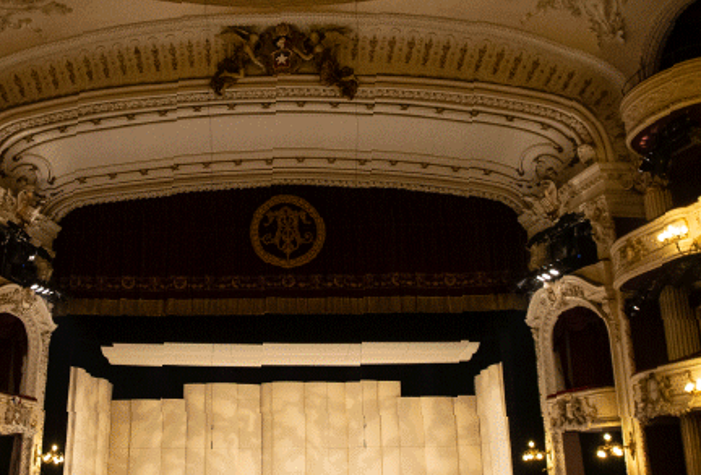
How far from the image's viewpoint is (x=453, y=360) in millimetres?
24697

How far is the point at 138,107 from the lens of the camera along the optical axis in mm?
18079

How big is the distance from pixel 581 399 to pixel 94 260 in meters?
11.8

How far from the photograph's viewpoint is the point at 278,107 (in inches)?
744

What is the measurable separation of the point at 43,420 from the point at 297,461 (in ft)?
24.0

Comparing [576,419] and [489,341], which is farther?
[489,341]

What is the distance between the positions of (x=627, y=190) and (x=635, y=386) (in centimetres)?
377

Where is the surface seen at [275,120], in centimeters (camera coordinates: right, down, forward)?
(-175, -267, 1977)

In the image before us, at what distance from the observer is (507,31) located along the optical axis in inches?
689

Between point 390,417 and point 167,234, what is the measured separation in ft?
26.0

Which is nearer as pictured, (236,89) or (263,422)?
(236,89)

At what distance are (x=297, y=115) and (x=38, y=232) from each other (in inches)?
284

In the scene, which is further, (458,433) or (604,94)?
(458,433)

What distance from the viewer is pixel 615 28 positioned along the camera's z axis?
1696 cm

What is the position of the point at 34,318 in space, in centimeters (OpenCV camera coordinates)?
(-725, 187, 1954)

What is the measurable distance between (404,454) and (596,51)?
39.9 ft

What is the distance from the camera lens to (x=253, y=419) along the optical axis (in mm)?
24201

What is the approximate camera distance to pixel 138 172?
21701mm

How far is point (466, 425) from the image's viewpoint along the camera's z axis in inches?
981

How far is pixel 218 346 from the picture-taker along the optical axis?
22.6 metres

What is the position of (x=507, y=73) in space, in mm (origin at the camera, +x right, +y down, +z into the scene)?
(3107, -3369, 18328)
